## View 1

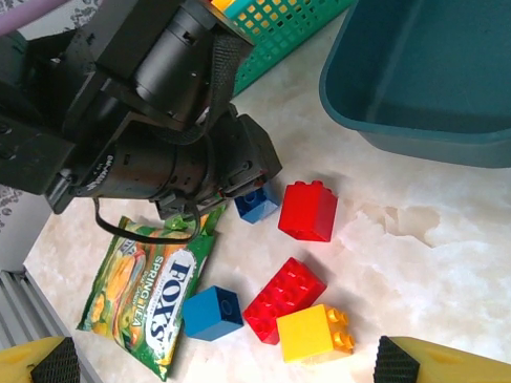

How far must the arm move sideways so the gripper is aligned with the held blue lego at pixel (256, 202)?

0.027 metres right

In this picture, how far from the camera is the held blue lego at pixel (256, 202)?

0.363 metres

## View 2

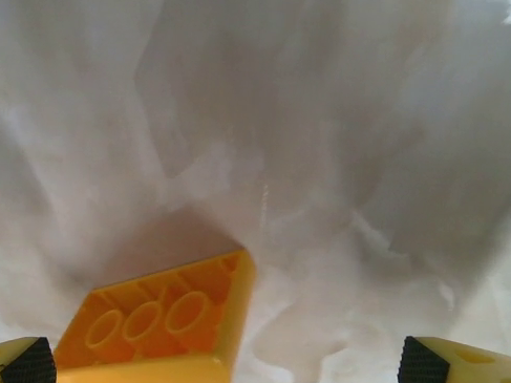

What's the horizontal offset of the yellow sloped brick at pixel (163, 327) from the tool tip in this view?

0.016 metres left

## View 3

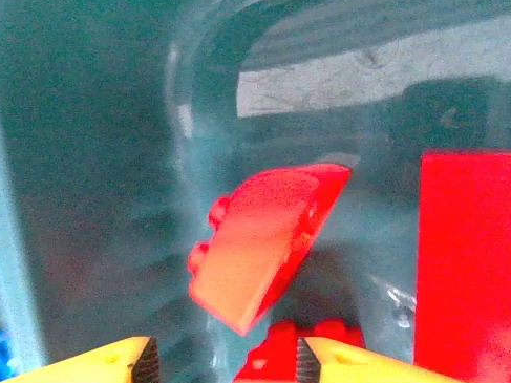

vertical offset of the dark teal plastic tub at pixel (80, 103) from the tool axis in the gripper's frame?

0.048 metres up

